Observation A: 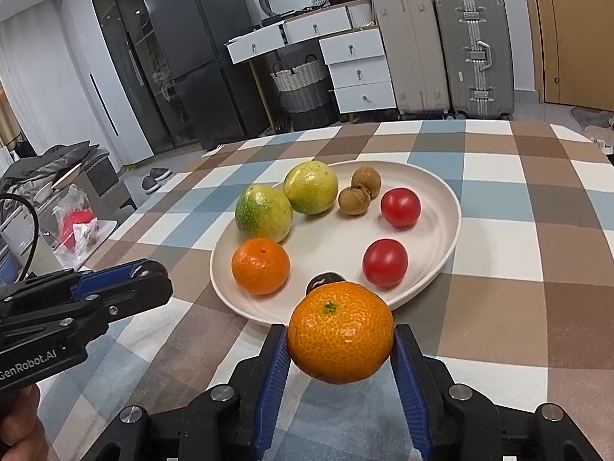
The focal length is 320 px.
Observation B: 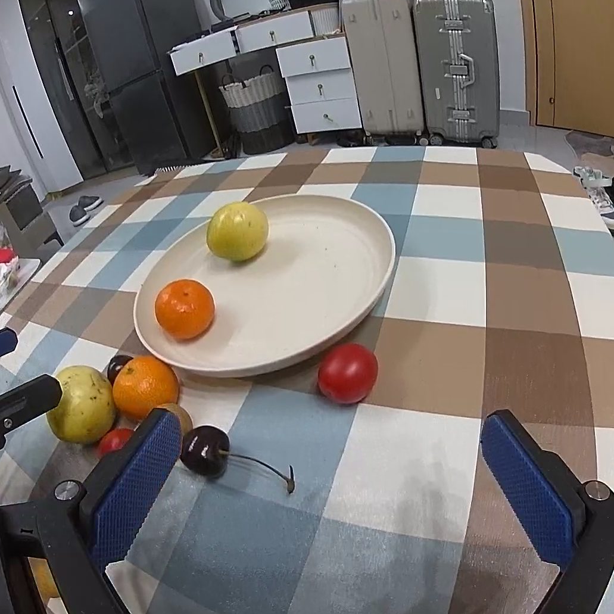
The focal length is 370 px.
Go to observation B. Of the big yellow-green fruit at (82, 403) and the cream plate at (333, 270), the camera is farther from the cream plate.
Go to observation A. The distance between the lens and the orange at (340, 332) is 10.7 centimeters.
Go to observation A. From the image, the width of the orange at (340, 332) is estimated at 4.0 centimeters.
